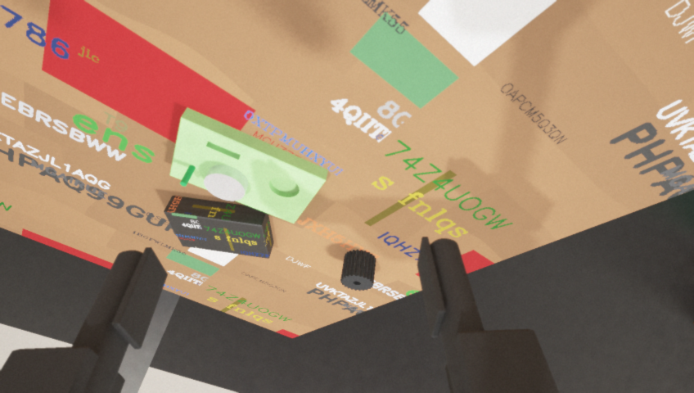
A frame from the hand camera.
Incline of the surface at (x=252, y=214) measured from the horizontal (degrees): 90 deg
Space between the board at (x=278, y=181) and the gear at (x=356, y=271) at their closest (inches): 2 in
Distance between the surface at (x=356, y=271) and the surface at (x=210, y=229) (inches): 5 in
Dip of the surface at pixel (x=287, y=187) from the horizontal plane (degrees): 0 deg
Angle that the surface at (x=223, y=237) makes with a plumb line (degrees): 90 deg
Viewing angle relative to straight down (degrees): 51 deg
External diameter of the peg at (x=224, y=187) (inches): 1 in
